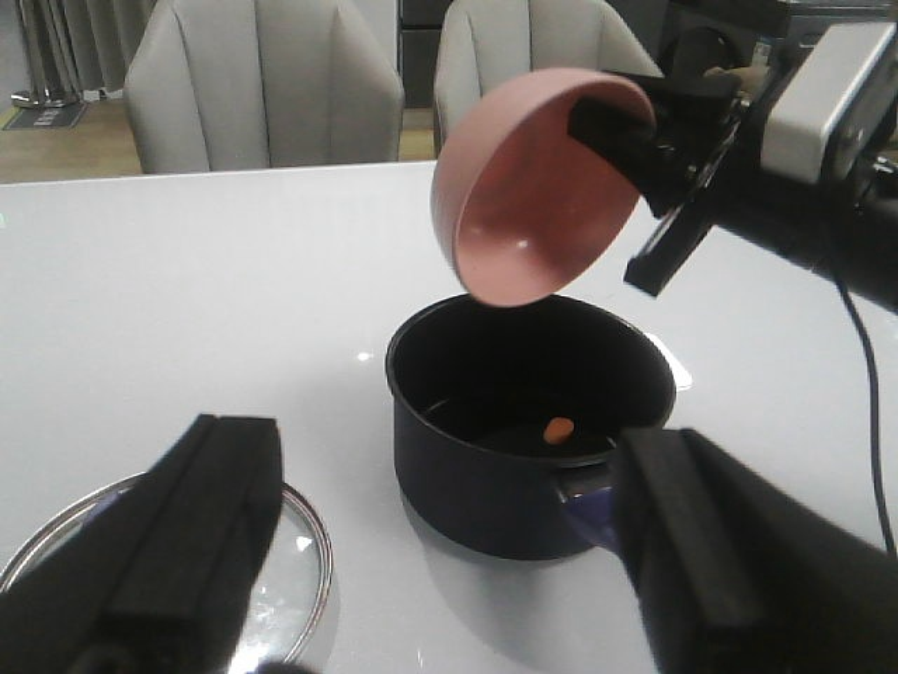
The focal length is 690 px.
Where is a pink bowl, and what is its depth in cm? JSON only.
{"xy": [528, 204], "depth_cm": 39.3}
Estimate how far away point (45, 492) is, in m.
0.428
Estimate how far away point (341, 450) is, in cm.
46.6
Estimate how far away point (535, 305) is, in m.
0.471
